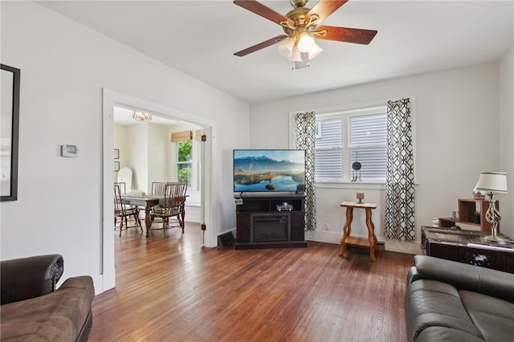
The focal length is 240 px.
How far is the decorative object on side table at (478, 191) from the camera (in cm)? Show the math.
Edges: (476, 184), (484, 198)
Physical size ≈ 18.4 cm
Apparent size = √((484 - 476)² + (198 - 184)²) = 16 px
Distance = focal length × physical size / apparent size = 240 × 18.4 / 16 = 276.0 cm
